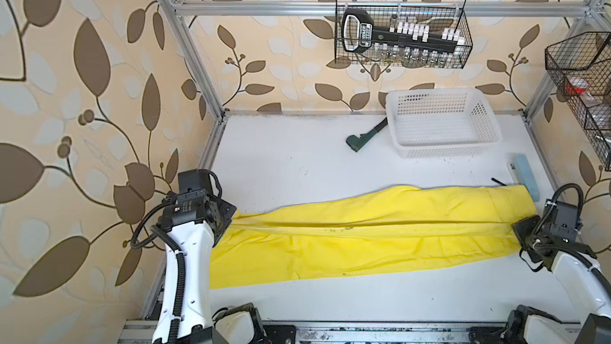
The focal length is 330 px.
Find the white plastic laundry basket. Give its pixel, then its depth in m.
(440, 122), 1.207 m
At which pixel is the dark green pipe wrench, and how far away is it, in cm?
(355, 142), 113.1 cm
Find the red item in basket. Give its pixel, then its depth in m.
(569, 87), 0.836 m
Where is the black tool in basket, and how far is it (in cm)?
(360, 33), 86.6 cm
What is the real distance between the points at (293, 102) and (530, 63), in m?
0.841
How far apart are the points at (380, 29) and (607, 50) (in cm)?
59.2
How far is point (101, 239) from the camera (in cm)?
69.8
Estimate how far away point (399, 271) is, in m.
0.869
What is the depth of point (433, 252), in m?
0.884
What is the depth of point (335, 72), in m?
1.129
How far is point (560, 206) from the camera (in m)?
0.678
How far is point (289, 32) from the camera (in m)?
1.011
